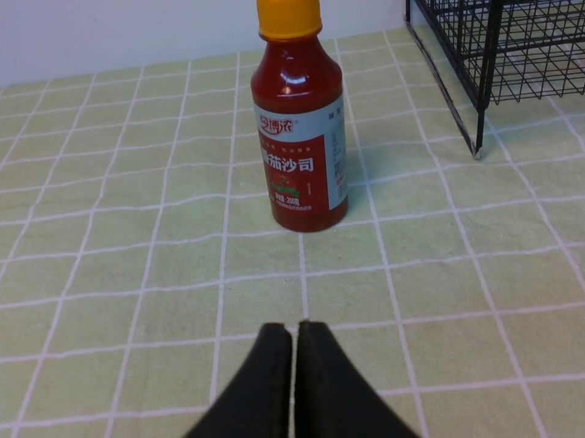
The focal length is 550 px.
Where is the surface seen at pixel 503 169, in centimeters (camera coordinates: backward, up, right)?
(-37.2, 3.3, 14.1)

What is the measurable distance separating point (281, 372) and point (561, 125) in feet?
1.245

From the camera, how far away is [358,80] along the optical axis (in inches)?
19.24

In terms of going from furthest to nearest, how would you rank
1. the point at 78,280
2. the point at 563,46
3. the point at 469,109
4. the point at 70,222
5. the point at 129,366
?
the point at 563,46 > the point at 469,109 > the point at 70,222 > the point at 78,280 > the point at 129,366

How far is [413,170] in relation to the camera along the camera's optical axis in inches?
15.10

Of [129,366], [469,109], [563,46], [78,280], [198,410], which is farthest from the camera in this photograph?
[563,46]

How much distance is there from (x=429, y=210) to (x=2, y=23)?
0.445 m

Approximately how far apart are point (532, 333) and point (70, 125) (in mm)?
407

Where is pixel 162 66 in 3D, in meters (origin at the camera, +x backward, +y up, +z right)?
(-0.560, 0.156, -0.132)

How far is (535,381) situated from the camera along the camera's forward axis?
0.255 m

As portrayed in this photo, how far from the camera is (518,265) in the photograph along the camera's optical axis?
308mm

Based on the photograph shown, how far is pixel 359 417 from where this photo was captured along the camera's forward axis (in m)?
0.078

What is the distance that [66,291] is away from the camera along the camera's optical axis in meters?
0.332

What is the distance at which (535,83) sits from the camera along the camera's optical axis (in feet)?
1.476

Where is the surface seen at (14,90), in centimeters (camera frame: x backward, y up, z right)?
(-55.5, 13.0, -28.0)

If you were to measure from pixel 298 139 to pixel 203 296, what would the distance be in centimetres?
10.5

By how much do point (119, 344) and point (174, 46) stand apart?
0.357 metres

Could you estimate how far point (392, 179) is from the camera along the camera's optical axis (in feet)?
1.241

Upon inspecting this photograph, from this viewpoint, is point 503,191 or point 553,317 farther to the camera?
point 503,191

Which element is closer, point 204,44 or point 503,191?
point 503,191

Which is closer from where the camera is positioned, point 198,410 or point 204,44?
point 198,410

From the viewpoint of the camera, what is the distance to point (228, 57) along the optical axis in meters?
0.557

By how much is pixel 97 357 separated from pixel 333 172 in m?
0.166
